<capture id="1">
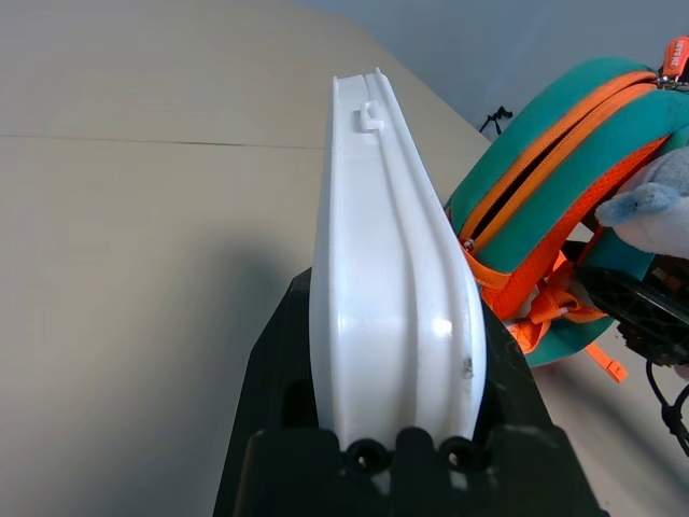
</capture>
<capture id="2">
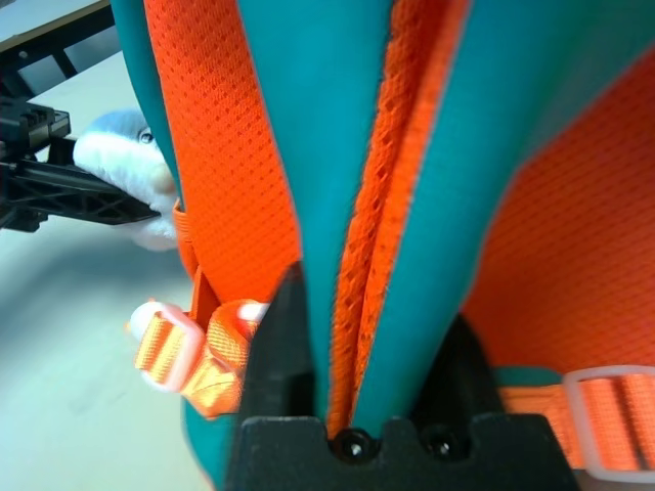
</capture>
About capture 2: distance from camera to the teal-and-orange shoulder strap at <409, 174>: 59mm
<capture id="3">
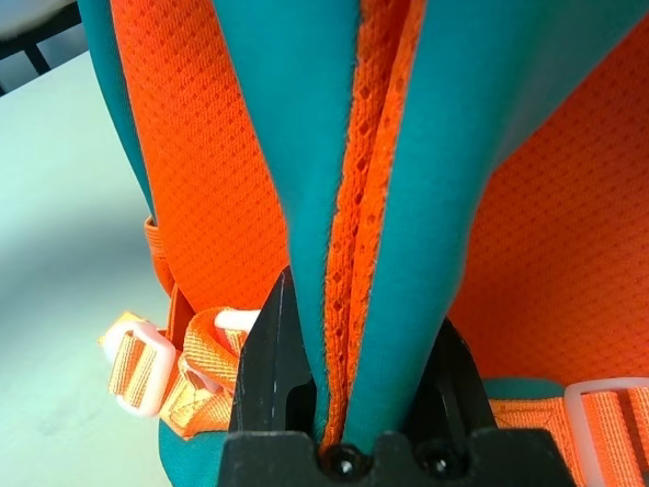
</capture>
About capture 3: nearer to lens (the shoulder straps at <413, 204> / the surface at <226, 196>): the shoulder straps at <413, 204>
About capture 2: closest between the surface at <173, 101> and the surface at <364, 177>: the surface at <364, 177>
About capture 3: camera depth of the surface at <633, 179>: 99mm
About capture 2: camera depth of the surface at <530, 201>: 100mm
